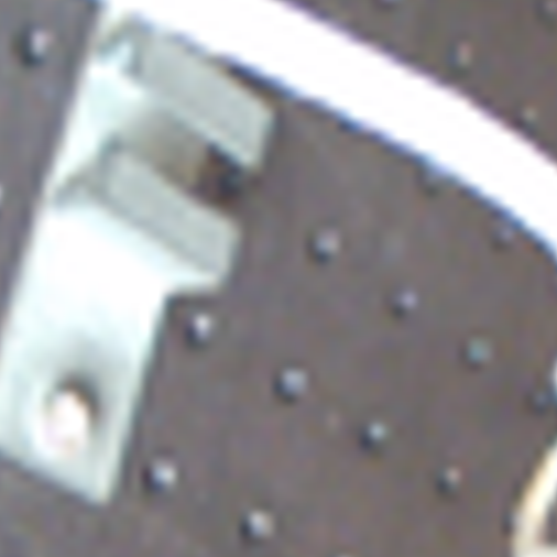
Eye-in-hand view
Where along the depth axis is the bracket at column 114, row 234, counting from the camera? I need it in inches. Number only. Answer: 8.4
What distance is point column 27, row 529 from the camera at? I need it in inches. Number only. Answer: 8.7
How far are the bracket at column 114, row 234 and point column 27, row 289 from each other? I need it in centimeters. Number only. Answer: 2.0
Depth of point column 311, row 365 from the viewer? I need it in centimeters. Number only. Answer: 25.8
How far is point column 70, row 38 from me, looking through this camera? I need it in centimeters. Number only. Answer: 22.8
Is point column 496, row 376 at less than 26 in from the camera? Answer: Yes
